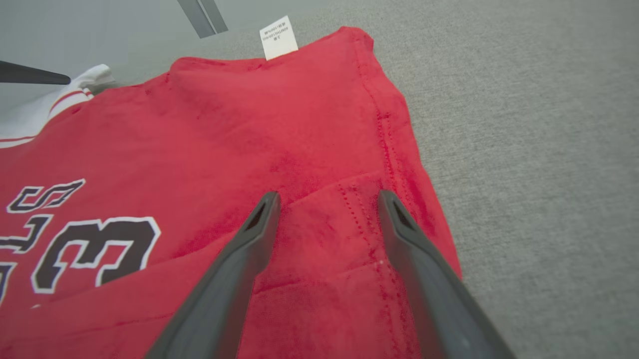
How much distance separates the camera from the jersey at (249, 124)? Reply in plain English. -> In camera coordinates, the jersey at (249, 124) has a depth of 14.5 cm.
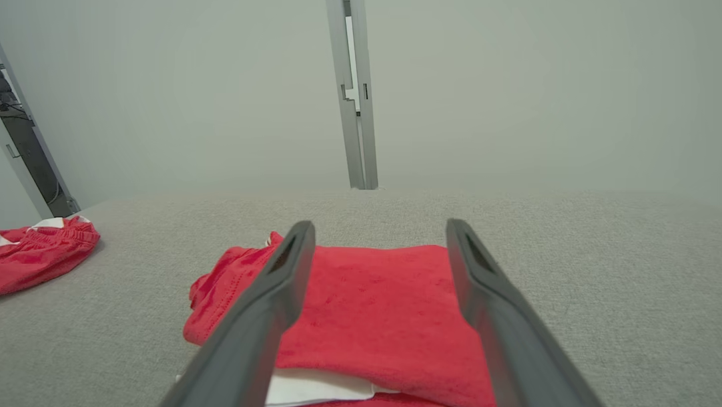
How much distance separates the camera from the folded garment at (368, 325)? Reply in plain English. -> In camera coordinates, the folded garment at (368, 325) has a depth of 23.3 cm.
